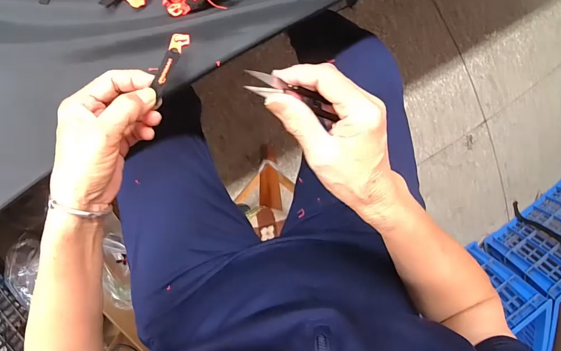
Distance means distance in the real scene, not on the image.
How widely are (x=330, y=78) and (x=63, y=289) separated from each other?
0.274m

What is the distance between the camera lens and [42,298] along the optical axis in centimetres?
23.6

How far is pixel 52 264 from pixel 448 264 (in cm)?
35.9

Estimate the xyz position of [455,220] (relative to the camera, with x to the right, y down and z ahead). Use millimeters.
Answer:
(663, 161, 1161)

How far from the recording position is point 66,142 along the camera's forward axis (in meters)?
0.222

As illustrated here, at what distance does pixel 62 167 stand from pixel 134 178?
16.8 centimetres

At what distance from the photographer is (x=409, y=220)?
281 mm

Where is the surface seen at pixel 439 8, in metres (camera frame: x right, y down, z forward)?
(0.587, -0.550, 1.012)

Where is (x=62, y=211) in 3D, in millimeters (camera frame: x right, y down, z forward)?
(-159, 28, 218)

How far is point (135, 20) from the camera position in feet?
0.901

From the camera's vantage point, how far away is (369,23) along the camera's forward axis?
39.51 inches

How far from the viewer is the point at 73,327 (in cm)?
25.3

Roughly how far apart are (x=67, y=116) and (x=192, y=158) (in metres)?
0.194

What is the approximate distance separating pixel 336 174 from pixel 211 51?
14.9 cm

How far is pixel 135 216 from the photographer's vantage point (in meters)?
0.393

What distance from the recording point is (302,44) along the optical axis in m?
0.640

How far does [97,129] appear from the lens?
21.7 cm
